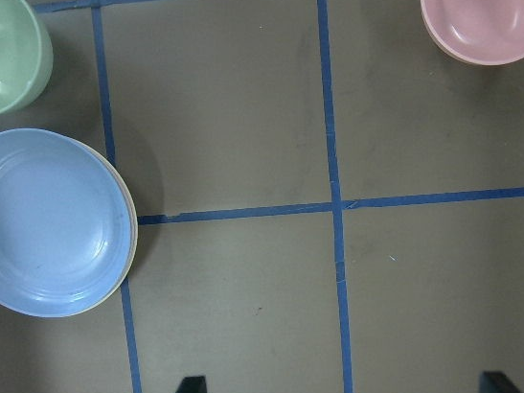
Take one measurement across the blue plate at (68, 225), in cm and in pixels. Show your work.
True span ≈ 19.2 cm
Opposite edges: (68, 138), (68, 314)
Apparent span = 314 − 138 = 176 px
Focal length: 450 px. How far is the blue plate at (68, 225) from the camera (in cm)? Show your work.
Depth = focal length × true span ÷ apparent span = 450 × 19.2 ÷ 176 = 49.1 cm
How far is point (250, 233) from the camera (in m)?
0.499
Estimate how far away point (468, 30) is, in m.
0.460
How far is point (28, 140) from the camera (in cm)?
47.2
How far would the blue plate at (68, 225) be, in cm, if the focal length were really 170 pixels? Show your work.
Depth = focal length × true span ÷ apparent span = 170 × 19.2 ÷ 176 = 18.5 cm
